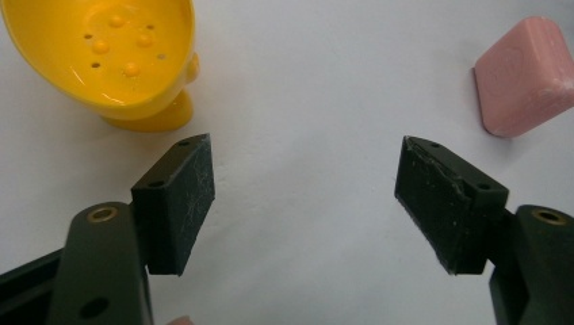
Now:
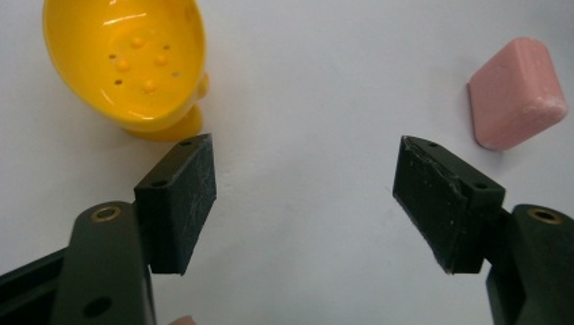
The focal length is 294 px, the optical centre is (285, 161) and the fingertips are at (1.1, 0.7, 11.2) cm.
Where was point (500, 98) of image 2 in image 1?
[510, 82]
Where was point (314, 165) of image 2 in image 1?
[316, 156]
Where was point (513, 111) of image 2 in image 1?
[526, 95]
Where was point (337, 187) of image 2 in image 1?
[341, 179]
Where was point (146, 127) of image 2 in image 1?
[129, 114]
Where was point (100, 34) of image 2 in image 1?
[74, 10]
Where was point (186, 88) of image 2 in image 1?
[173, 71]
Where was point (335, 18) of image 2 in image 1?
out of view
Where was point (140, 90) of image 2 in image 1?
[120, 73]
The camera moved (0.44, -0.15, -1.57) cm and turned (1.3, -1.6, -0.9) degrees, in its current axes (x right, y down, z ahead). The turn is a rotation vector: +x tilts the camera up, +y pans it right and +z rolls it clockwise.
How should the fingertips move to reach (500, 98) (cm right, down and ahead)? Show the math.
Match in image 1: (510, 82)
Lens distortion: small
Corrected for the turn = (510, 82) rotated by (-1.3, 1.6, 0.9) degrees = (523, 91)
Parallax in x = 523 - 500 = 23 px
Pixels from centre = 523 - 285 = 238 px
Depth = (focal length · move right - pixels from centre · move ahead) / parallax = (294 · 0.44 - 238 · (-1.57)) / 23 = (129.36 - (-373.66)) / 23 = 503.02 / 23 = 21.9 cm
Right of the camera ≈ 16.2 cm
Down from the camera ≈ -4.7 cm
From the fingertips = (right, down, depth) - fingertips = (16.2, -4.7, 21.9) - (1.1, 0.7, 11.2) = (15.1, -5.4, 10.7) cm
If I closed now, would that point be between the fingertips? no
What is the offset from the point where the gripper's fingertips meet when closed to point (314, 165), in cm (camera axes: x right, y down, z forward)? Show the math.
Match in image 1: (316, 156)
Lens distortion: small
Corrected for the turn = (316, 156) rotated by (-1.3, 1.6, 0.9) degrees = (324, 163)
Parallax in x = 324 - 314 = 10 px
Pixels from centre = 324 - 285 = 39 px
Depth = (focal length · move right - pixels from centre · move ahead) / parallax = (294 · 0.44 - 39 · (-1.57)) / 10 = (129.36 - (-61.23)) / 10 = 190.59 / 10 = 19.1 cm
Right of the camera = (x - centre x) · depth / focal length = (314 - 285) · 19.1 / 294 = 1.9 cm
Down from the camera = (y - centre y) · depth / focal length = (165 - 161) · 19.1 / 294 = 0.3 cm
From the fingertips = (right, down, depth) - fingertips = (1.9, 0.3, 19.1) - (1.1, 0.7, 11.2) = (0.8, -0.4, 7.9) cm
If I closed now, would that point be between the fingertips? no
